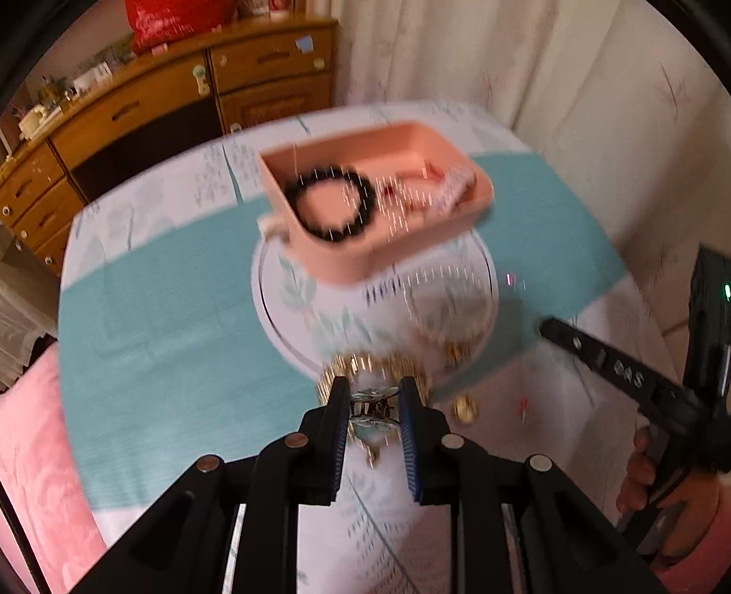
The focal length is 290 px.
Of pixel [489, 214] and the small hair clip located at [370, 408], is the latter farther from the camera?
nope

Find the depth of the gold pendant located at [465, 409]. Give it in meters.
0.185 m

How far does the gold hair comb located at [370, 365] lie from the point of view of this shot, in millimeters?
190 mm

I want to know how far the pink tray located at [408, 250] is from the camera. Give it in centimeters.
22.2 cm

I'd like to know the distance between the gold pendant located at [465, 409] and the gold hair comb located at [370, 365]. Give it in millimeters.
74 mm

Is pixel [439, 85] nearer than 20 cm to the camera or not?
nope

